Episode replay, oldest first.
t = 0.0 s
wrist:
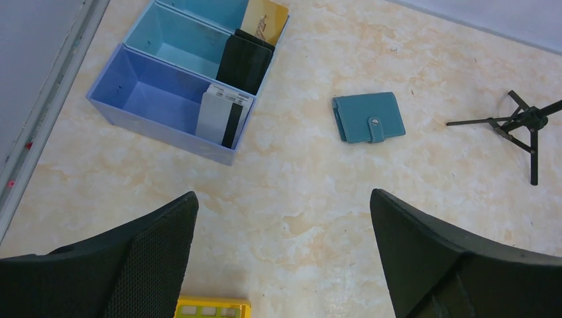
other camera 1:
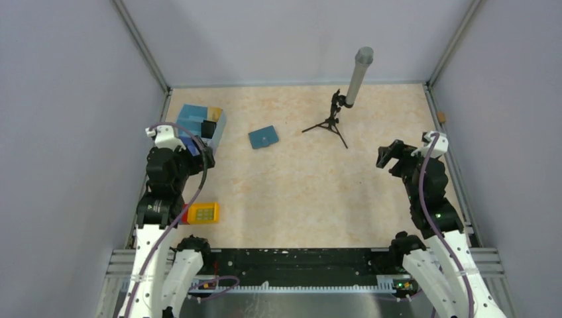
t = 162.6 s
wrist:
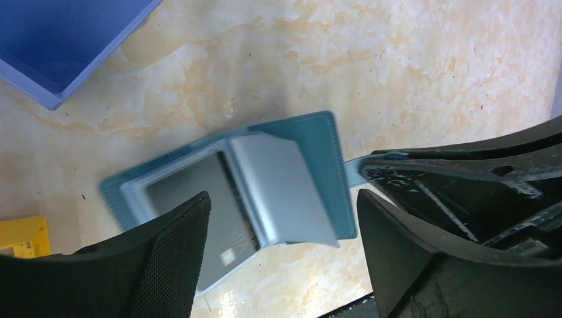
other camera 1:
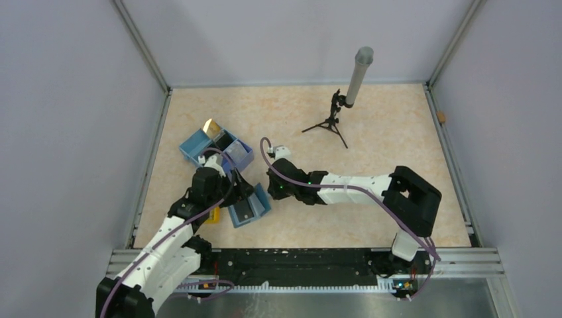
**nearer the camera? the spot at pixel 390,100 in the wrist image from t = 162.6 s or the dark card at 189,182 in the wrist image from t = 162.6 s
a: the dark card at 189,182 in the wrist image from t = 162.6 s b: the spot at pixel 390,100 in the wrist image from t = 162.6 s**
a

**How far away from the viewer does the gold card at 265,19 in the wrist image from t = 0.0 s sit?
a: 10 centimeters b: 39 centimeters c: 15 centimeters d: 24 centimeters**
b

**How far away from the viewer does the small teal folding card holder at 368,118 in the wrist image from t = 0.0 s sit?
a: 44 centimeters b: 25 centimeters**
a

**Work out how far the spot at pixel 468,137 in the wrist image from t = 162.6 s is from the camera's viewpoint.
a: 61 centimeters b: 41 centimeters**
b

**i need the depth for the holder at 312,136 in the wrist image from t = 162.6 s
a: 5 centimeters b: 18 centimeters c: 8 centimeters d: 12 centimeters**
b

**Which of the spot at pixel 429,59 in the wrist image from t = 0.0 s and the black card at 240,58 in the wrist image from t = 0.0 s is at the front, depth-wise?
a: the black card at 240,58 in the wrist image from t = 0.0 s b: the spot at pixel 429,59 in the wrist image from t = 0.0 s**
a

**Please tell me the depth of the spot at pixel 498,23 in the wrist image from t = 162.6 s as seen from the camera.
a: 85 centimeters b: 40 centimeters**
b

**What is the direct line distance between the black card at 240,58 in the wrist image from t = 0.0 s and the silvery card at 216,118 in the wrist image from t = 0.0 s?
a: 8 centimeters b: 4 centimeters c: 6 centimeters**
a

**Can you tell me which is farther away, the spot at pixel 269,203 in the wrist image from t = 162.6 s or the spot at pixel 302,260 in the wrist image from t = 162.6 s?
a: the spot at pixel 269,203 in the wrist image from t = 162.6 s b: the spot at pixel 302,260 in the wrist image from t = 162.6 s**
b

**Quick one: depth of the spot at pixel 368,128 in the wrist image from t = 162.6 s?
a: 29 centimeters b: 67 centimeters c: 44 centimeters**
a

